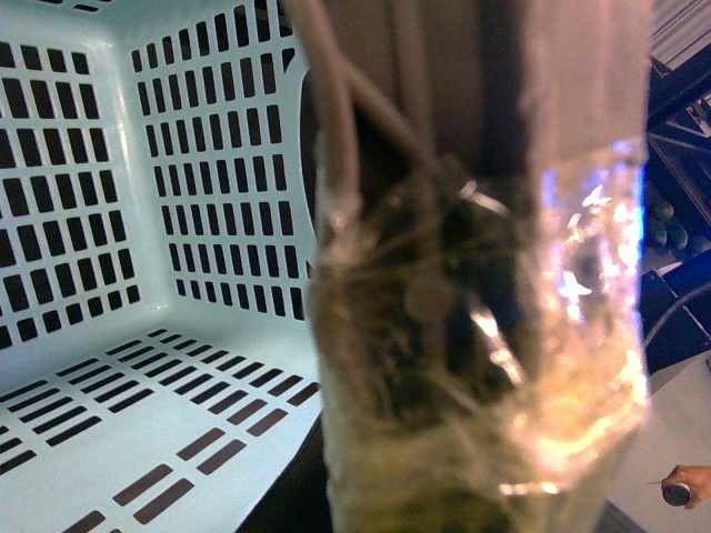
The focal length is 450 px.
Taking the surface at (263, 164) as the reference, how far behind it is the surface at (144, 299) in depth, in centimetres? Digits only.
5.7
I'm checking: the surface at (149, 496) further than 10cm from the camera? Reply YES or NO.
YES
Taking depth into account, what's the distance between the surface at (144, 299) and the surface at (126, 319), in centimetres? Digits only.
1.9
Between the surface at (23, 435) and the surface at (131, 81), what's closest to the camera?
surface at (23, 435)
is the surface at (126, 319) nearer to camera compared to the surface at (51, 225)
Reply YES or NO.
NO
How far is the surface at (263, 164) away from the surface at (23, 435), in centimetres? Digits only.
19.5
